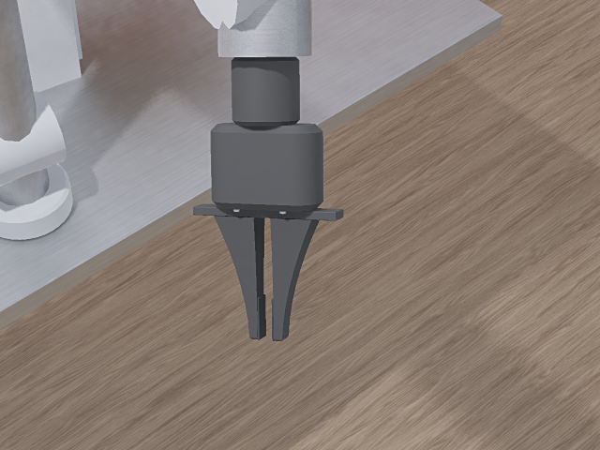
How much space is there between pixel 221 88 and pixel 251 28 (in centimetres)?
77.2

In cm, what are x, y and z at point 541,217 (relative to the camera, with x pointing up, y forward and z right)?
(1.6, 253.5, 48.5)

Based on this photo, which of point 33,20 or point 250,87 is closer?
point 250,87

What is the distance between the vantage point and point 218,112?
1.56 m

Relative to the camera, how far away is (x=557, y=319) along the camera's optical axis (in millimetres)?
2356

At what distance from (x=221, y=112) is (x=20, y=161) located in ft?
1.01

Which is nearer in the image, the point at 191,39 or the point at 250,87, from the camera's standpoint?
the point at 250,87

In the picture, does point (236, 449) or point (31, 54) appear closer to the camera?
point (31, 54)

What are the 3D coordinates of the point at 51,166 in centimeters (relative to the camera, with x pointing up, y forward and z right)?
(6.7, 144.3, -28.5)

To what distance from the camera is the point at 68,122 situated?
5.070ft

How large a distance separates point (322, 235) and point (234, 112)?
5.380 ft

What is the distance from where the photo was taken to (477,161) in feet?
8.66

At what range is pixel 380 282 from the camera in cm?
240.9

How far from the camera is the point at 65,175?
143.4cm

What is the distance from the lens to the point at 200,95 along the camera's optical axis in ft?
5.20

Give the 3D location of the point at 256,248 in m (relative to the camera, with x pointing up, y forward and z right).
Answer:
(-0.017, 0.874, -0.030)

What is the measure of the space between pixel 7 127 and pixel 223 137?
1.721ft

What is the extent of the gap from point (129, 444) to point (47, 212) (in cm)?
84.9

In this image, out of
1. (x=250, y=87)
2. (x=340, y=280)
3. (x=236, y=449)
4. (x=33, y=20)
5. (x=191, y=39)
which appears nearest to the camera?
(x=250, y=87)

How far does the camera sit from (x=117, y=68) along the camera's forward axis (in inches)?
63.61

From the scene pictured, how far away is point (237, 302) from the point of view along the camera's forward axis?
2369 millimetres

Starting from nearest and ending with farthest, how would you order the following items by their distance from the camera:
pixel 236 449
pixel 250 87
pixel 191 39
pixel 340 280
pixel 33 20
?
pixel 250 87 < pixel 33 20 < pixel 191 39 < pixel 236 449 < pixel 340 280

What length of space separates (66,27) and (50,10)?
1.42 inches
